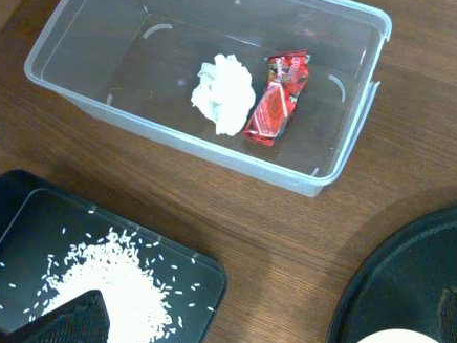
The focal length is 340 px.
Planning a pinch grasp on the tissue at <224, 95>: how wide is it? Use inches. Number only.
2.7
How distant is the red snack wrapper at <287, 64> from the tissue at <224, 95>? Use inches. Number only.
3.3
